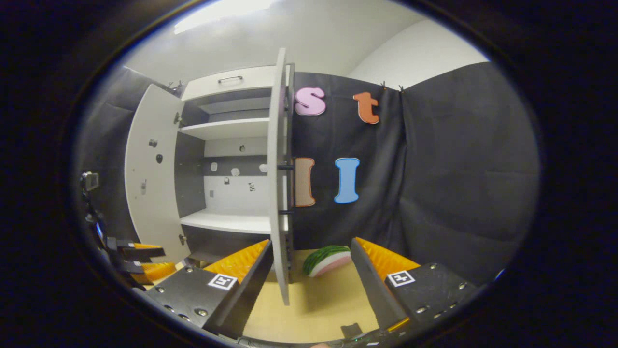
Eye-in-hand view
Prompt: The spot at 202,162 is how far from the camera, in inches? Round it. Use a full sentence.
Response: The spot at 202,162 is at a depth of 28 in.

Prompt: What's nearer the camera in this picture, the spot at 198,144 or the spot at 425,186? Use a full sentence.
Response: Weighing the spot at 198,144 against the spot at 425,186 for camera distance, the nearer is the spot at 198,144.

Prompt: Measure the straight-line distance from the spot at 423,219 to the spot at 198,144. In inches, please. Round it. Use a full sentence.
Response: Measured in 3D, the distance from the spot at 423,219 to the spot at 198,144 is 56 in.

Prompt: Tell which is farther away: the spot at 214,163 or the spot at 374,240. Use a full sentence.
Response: Ranking the spot at 214,163 and the spot at 374,240 by depth, the farther comes out as the spot at 374,240.

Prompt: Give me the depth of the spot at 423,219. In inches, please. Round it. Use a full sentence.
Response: Looking through the camera, the spot at 423,219 is about 30 in away.

